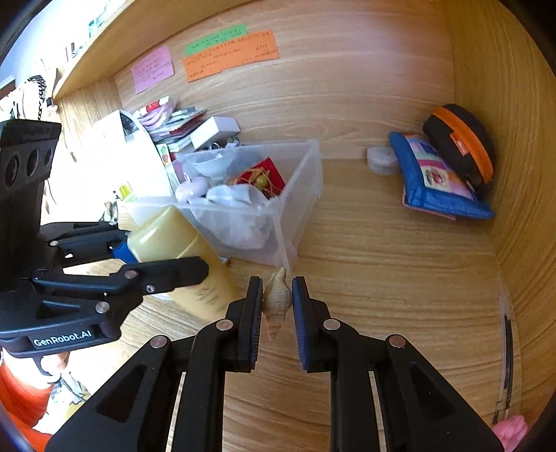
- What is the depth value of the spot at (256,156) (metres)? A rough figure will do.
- About 0.31 m from the camera.
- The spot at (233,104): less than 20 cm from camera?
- No.
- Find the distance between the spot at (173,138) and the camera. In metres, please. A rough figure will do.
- About 0.37 m from the camera.
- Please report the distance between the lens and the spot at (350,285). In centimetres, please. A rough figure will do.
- Around 19 cm.
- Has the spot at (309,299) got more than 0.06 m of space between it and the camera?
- Yes.
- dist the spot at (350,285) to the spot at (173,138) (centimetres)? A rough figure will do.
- Straight line: 40 cm.
